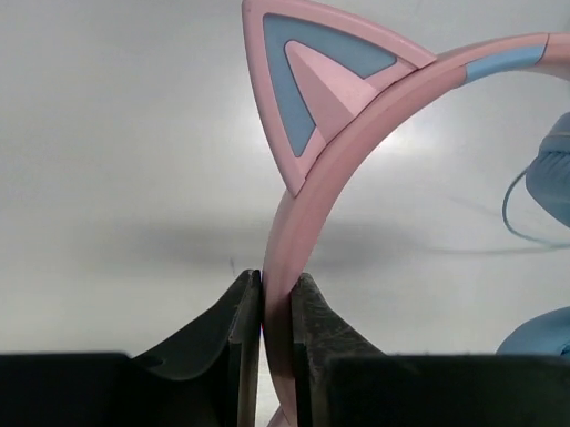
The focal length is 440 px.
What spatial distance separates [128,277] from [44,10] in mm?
180

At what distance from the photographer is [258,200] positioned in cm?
30.5

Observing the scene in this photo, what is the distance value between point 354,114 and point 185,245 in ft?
0.664

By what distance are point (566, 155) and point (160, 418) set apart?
0.148 metres

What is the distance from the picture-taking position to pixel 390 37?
11.6 centimetres

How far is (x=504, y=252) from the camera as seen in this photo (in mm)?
338

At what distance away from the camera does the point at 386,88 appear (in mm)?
119

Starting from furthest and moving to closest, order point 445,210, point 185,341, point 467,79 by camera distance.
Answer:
1. point 445,210
2. point 467,79
3. point 185,341

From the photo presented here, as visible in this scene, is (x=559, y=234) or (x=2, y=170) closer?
(x=2, y=170)

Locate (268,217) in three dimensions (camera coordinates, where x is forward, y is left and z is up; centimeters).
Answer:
(30.6, 1.1, -0.3)

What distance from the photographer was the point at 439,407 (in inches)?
1.21

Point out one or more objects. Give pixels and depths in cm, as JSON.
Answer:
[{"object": "cat ear", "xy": [307, 82], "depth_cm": 11.8}, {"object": "pink headband", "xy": [379, 104], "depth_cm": 11.7}]

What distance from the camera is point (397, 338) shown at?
1.050 feet

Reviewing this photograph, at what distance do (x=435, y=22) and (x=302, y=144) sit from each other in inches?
10.65

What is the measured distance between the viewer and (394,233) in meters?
0.322

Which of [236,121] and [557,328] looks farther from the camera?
[236,121]

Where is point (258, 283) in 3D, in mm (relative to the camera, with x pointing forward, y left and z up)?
(134, 8, -22)

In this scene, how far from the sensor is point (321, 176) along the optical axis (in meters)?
0.120
